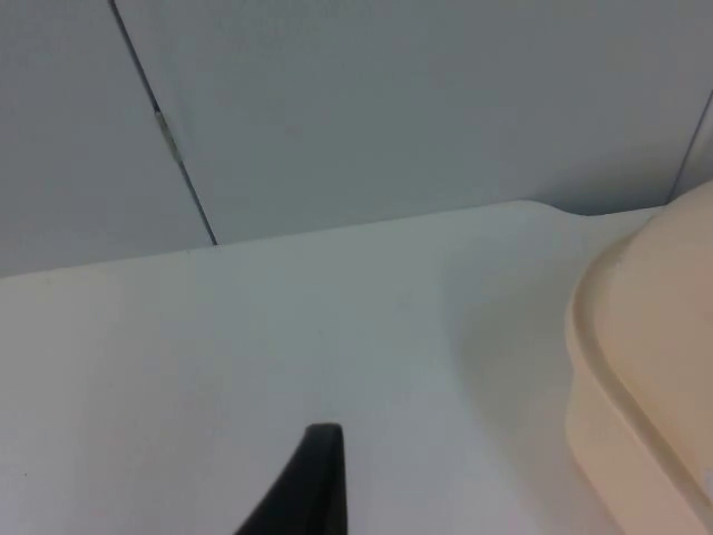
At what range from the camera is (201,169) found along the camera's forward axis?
1.680 ft

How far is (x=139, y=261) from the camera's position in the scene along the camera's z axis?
57.7 cm

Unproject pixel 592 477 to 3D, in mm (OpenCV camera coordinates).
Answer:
(143, 122, 425)

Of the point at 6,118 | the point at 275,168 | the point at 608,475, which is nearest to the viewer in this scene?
the point at 608,475

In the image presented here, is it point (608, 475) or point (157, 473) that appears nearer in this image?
point (608, 475)

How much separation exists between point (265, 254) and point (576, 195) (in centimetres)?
27.0

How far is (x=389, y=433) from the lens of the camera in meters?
0.465

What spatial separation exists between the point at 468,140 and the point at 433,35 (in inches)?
3.97

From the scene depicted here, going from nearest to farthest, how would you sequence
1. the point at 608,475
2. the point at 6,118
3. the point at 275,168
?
1. the point at 608,475
2. the point at 6,118
3. the point at 275,168

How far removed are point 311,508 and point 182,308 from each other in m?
0.475

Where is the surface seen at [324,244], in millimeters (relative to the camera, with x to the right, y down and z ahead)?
(-30, -30, 572)

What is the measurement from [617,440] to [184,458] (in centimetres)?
27.8

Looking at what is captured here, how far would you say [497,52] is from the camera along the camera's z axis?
46.1 cm

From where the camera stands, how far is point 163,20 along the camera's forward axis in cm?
41.1

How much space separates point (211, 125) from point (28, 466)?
26.6 cm

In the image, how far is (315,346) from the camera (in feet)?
1.678

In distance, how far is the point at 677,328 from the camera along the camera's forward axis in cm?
29.8

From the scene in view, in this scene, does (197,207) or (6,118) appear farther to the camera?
(197,207)

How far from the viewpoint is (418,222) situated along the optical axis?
57.9 centimetres

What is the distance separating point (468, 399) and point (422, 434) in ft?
0.135

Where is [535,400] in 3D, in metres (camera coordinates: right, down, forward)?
(0.120, 0.083, 0.471)

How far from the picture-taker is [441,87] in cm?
47.8
